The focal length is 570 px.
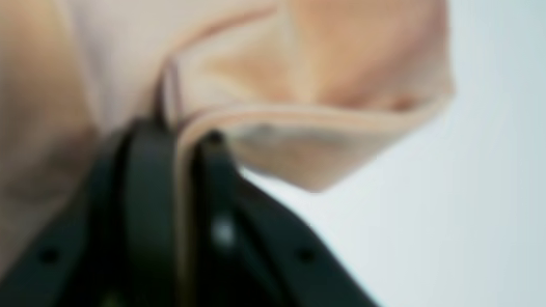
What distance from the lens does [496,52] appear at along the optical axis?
0.633ft

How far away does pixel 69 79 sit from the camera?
0.130 meters

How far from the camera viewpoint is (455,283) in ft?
0.635

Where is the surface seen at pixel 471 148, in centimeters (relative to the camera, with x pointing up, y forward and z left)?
(0.1, 19.3, -6.1)

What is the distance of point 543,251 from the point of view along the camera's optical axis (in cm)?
20.3

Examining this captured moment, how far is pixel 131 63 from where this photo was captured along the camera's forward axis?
12.7cm

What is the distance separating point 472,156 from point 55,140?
0.130 metres

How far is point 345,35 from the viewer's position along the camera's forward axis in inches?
5.64

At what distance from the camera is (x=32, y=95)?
12.9 cm

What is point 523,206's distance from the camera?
7.88 inches

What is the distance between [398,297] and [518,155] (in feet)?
0.197

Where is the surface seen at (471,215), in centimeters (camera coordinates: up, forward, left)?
(-2.0, 19.5, -6.2)

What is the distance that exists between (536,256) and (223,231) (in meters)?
0.148

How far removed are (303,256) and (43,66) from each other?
3.18 inches

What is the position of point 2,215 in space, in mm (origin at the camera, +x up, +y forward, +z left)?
(-15, 130, 66)

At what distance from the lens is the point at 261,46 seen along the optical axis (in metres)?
0.135

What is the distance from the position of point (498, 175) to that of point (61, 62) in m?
0.141
